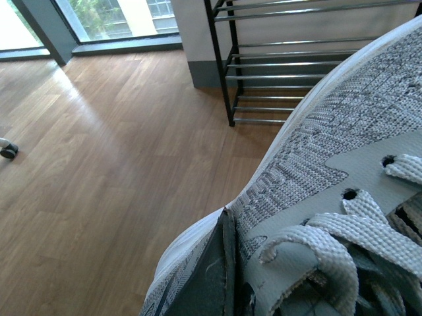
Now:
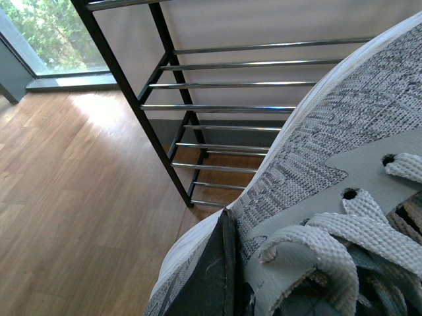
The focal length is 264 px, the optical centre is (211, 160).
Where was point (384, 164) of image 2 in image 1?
on the gripper
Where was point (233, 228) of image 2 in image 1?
on the gripper
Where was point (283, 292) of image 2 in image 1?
on the gripper
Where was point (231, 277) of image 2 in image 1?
on the gripper
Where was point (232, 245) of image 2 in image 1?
on the gripper
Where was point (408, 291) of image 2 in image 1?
on the gripper
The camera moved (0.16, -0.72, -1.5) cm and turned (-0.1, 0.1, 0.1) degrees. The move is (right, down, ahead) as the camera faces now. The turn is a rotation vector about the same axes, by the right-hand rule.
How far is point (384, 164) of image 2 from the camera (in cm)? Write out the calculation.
Same point in image 1: it moves with the camera, so can't triangulate
Depth ~ 6.9 cm
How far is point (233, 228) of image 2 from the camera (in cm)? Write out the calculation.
Same point in image 1: it moves with the camera, so can't triangulate
Depth ~ 8.8 cm
